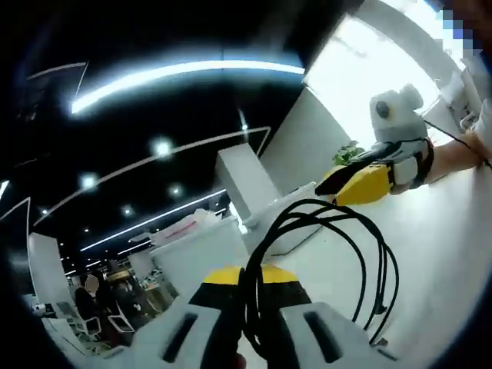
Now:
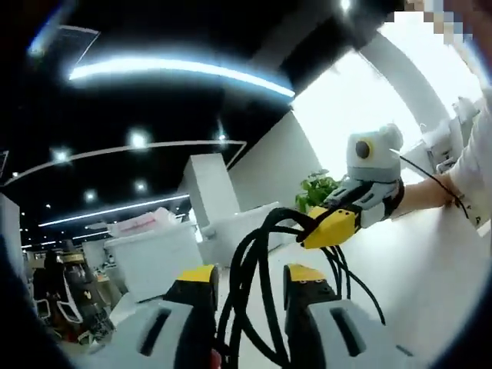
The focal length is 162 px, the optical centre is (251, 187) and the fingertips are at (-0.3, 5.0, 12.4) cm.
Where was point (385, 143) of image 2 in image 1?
[405, 101]
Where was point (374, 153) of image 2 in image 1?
[395, 110]
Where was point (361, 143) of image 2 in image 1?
[380, 103]
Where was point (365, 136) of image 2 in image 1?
[383, 96]
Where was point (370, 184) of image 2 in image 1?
[398, 144]
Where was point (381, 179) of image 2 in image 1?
[408, 137]
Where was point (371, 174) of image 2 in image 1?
[397, 133]
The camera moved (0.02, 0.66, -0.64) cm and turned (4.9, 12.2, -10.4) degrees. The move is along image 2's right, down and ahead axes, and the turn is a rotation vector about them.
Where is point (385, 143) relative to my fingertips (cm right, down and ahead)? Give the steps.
In image 1: (405, 101)
Lens distortion: too large to triangulate
Depth: about 14.4 cm
Right of the camera: about 16.6 cm
Down from the camera: about -5.4 cm
From the fingertips = (right, down, depth) - fingertips = (16.6, -5.4, 14.4) - (-0.3, 5.0, 12.4) = (16.9, -10.4, 2.0) cm
Is that point where the fingertips would close? no
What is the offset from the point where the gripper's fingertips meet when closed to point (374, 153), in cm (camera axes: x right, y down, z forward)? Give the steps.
In image 1: (395, 110)
Lens distortion: too large to triangulate
Depth: about 15.5 cm
Right of the camera: about 15.3 cm
Down from the camera: about -4.2 cm
From the fingertips = (right, down, depth) - fingertips = (15.3, -4.2, 15.5) - (-0.3, 5.0, 12.4) = (15.6, -9.2, 3.1) cm
Is that point where the fingertips would close? no
